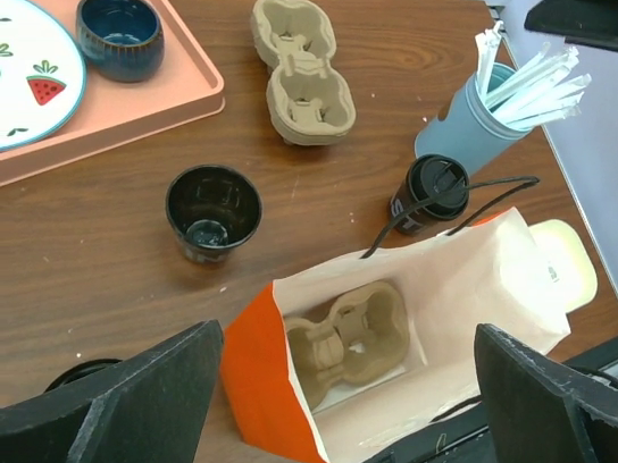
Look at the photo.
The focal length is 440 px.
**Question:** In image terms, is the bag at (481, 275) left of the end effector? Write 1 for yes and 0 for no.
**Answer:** 0

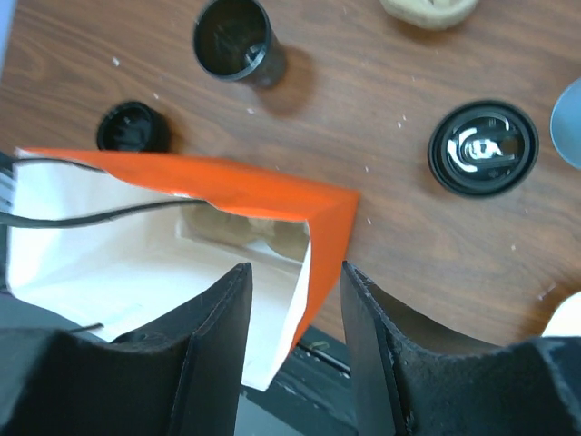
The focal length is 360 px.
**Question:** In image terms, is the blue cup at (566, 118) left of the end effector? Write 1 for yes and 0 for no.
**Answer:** 0

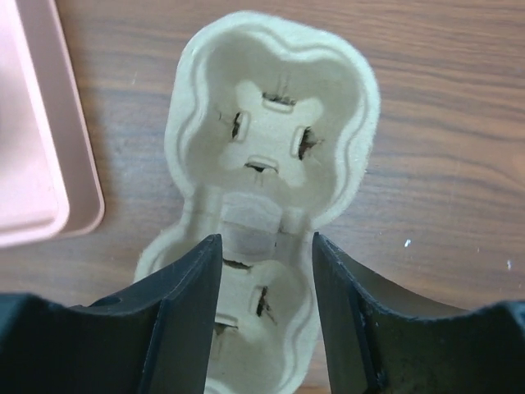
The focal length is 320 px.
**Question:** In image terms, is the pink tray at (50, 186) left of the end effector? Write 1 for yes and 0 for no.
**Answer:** 1

